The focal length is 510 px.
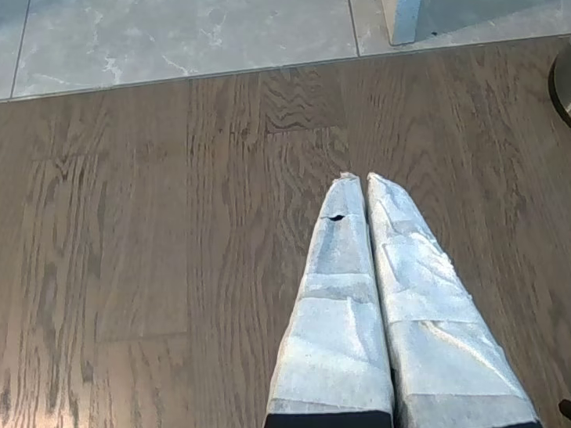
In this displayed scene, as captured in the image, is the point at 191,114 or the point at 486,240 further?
the point at 191,114

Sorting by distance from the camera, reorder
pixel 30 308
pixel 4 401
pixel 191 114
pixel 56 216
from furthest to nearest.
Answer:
1. pixel 191 114
2. pixel 56 216
3. pixel 30 308
4. pixel 4 401

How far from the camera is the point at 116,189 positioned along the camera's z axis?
81.3 centimetres

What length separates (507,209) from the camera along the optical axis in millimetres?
733

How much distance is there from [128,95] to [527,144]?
0.664m

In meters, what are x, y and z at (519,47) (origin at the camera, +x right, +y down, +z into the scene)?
(0.404, -0.288, 0.856)

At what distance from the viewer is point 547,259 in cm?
69.5

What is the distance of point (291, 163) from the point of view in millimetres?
803

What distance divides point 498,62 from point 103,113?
0.674 metres

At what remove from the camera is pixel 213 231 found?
0.765 m

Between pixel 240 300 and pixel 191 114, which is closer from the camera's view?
pixel 240 300

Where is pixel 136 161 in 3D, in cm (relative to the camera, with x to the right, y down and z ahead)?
(-23.7, -8.3, 83.1)

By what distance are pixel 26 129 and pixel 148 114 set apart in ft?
0.677

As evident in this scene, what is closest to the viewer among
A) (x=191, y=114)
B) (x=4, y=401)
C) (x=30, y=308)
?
(x=4, y=401)

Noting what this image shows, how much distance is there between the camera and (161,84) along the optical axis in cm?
89.5

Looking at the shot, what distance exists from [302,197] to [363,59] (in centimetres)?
28.4

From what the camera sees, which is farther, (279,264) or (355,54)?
(355,54)

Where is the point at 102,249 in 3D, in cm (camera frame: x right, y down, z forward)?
(-27.0, 5.3, 77.2)

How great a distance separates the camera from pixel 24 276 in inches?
30.16

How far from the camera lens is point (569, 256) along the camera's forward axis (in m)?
0.694

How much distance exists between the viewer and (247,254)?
745 mm

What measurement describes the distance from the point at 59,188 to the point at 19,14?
414mm

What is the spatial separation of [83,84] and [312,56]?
403 millimetres
